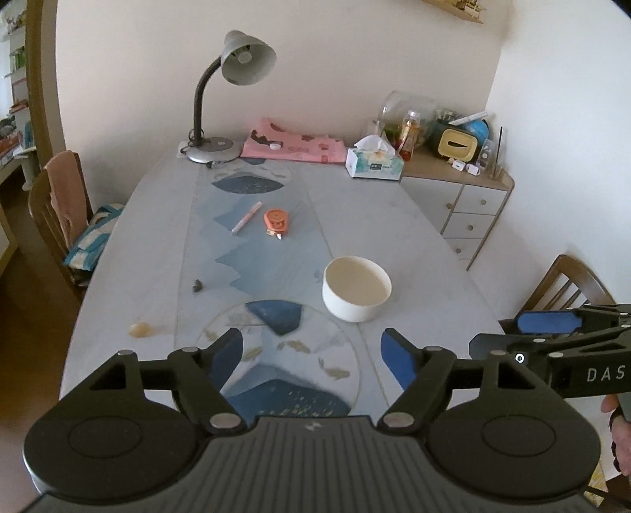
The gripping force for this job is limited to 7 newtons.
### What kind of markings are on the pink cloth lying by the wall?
Dark red or brown patches

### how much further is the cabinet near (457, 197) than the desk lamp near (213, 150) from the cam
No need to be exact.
Something like 7in.

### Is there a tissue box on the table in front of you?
Yes, there is a tissue box near the back of the table.

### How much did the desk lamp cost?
I can't tell the lamp's price from a photo.

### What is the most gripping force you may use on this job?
7 newtons

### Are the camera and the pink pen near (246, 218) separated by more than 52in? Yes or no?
No.

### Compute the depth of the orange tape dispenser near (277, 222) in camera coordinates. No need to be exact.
Its depth is about 25in.

